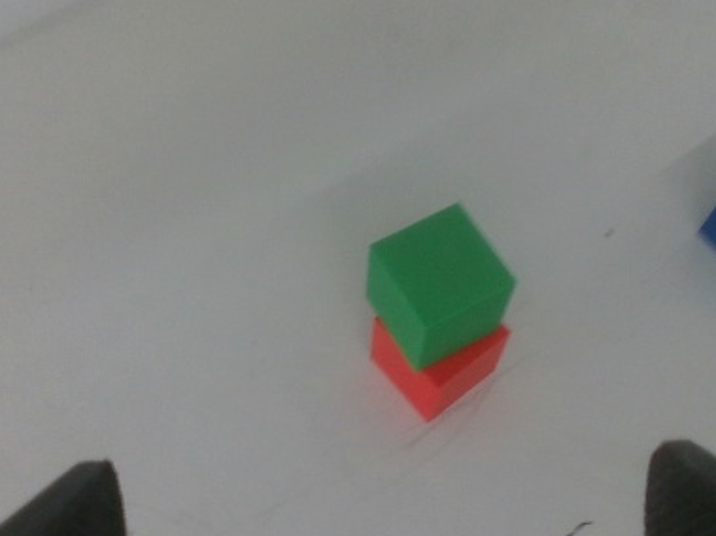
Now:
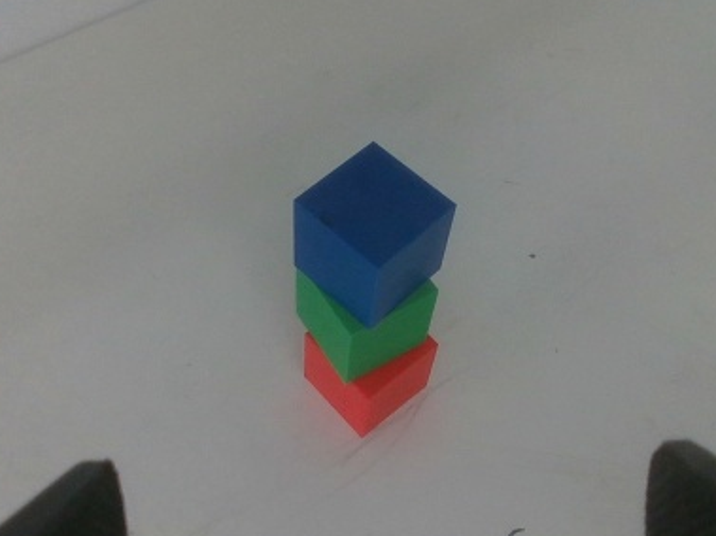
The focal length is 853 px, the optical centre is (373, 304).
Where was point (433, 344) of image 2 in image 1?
[505, 332]
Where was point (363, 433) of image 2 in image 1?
[430, 417]
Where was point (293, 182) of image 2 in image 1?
[359, 152]
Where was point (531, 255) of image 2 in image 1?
[606, 235]
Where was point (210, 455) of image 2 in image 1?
[275, 435]
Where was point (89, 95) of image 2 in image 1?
[153, 58]
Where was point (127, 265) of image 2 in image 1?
[192, 237]
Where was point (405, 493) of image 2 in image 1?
[471, 481]
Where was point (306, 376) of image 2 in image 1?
[372, 358]
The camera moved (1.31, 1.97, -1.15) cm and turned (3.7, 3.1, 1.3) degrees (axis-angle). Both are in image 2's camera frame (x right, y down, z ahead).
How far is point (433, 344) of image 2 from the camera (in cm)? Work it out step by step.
In image 1: (505, 332)
Lens distortion: small
With the camera's turn undone = (505, 332) rotated by (-3.7, -3.1, -1.3) degrees = (460, 384)
Disparity in y = 384 - 344 = 40 px
Pixels from centre = 384 - 304 = 80 px
Depth = (focal length · move down - pixels from centre · move ahead) / disparity = (853 · 1.97 - 80 · (-1.15)) / 40 = (1680.41 - (-92)) / 40 = 1772.41 / 40 = 44.3 cm
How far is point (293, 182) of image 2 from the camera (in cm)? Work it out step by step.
In image 1: (359, 152)
Lens distortion: small
With the camera's turn undone = (359, 152) rotated by (-3.7, -3.1, -1.3) degrees = (310, 209)
Disparity in y = 209 - 182 = 27 px
Pixels from centre = 209 - 304 = -95 px
Depth = (focal length · move down - pixels from centre · move ahead) / disparity = (853 · 1.97 - (-95) · (-1.15)) / 27 = (1680.41 - 109.25) / 27 = 1571.16 / 27 = 58.2 cm
